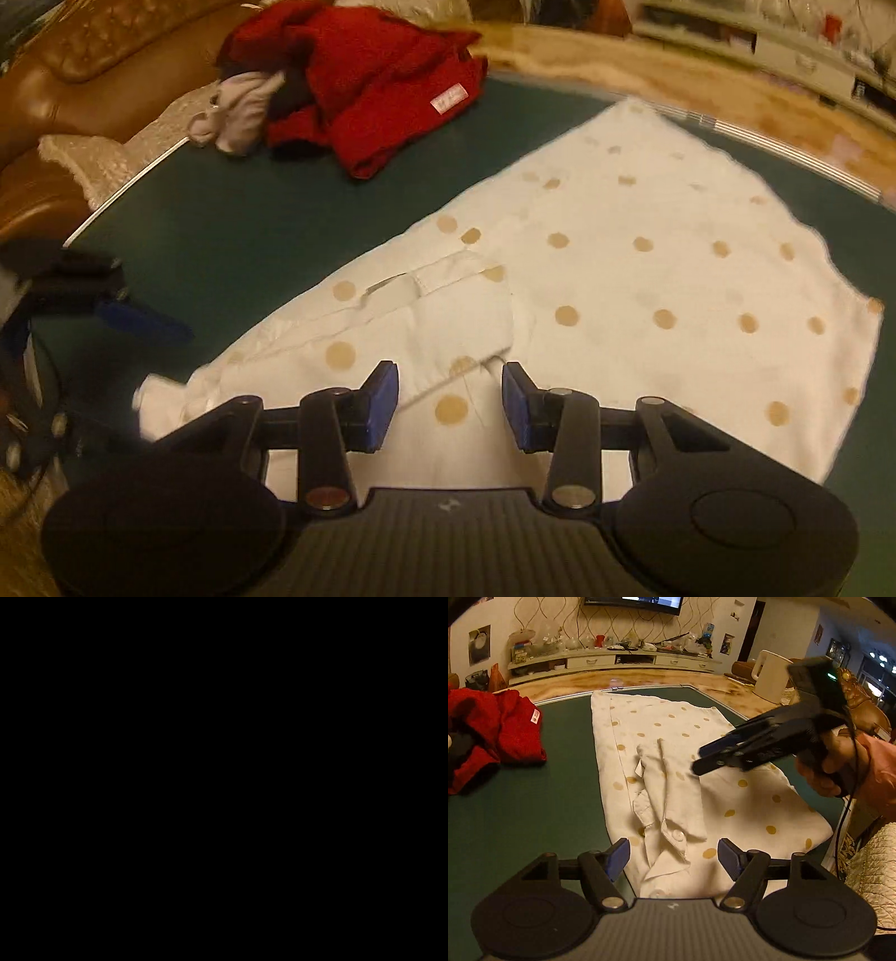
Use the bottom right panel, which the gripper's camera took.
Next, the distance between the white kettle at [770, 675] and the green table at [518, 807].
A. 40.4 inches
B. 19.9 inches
A
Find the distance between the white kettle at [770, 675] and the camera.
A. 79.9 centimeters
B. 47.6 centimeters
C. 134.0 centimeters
A
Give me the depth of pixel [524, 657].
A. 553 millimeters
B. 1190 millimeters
B
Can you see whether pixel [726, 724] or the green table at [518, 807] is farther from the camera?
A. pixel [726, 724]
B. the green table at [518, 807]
A
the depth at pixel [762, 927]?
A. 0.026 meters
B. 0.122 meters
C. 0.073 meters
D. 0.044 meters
D
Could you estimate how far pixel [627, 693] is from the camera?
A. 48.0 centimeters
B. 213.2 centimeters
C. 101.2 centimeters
A
